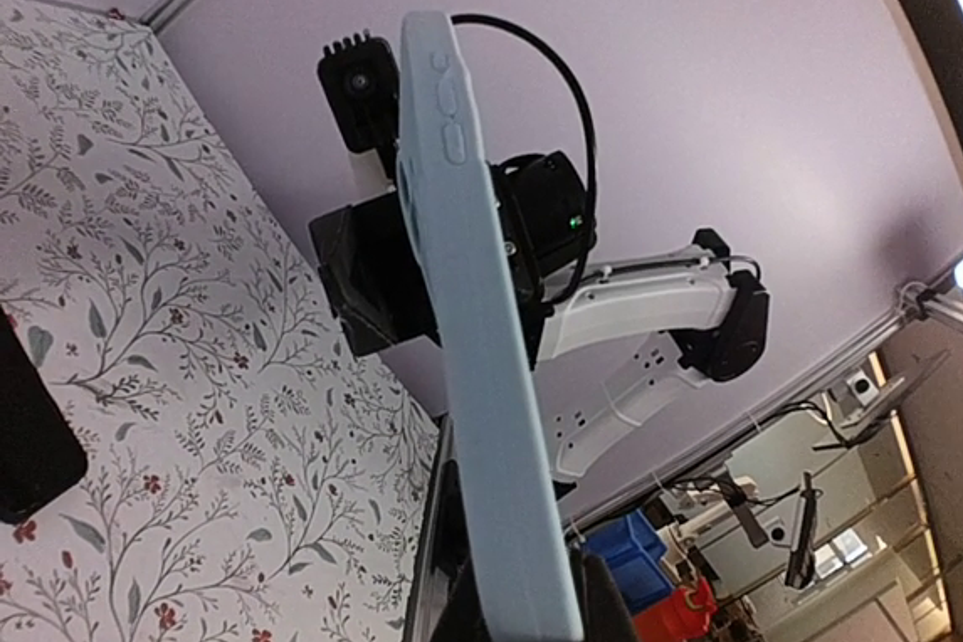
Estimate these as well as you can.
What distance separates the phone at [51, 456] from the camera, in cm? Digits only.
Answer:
22.5
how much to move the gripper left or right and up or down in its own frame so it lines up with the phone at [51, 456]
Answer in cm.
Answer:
left: 26.1, then down: 9.2
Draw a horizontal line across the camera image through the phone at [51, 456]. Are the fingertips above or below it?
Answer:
below
